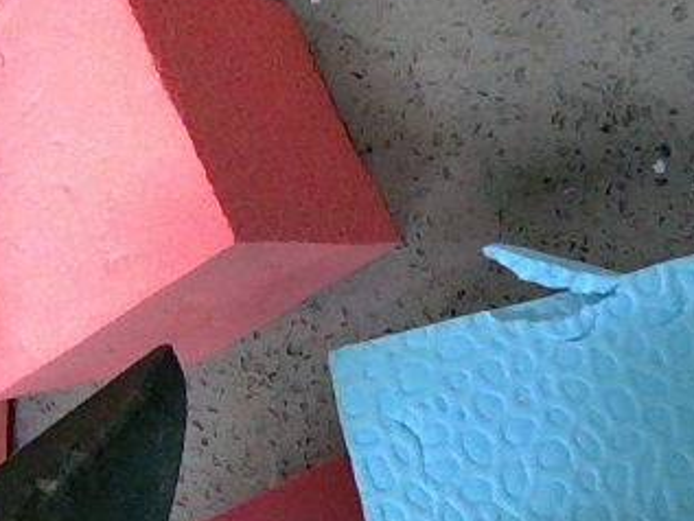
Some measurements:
Query: In this photo, does the spot at x=585, y=489 lie less than 200mm from the point the shot was taken from?
Result: Yes
Query: So how far away from us is the spot at x=224, y=152 in this picture?
Result: It's 139mm away.
Query: Out of the spot at x=184, y=515 and the spot at x=88, y=281, which is closer in?
Result: The spot at x=88, y=281 is closer.
